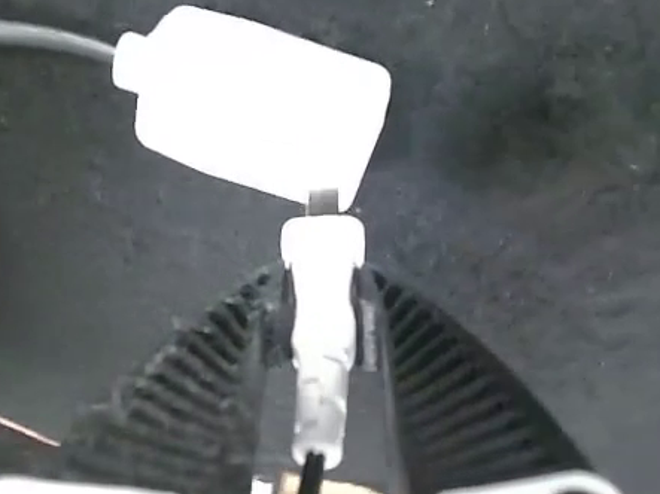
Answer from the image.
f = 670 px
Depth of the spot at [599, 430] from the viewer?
It's about 21.4 cm away.
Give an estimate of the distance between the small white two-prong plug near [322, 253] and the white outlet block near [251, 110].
approx 3.3 cm
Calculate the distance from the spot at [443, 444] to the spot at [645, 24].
Close to 9.5 cm.
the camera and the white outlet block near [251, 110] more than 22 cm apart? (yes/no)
No
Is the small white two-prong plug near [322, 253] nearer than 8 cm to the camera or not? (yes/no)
No
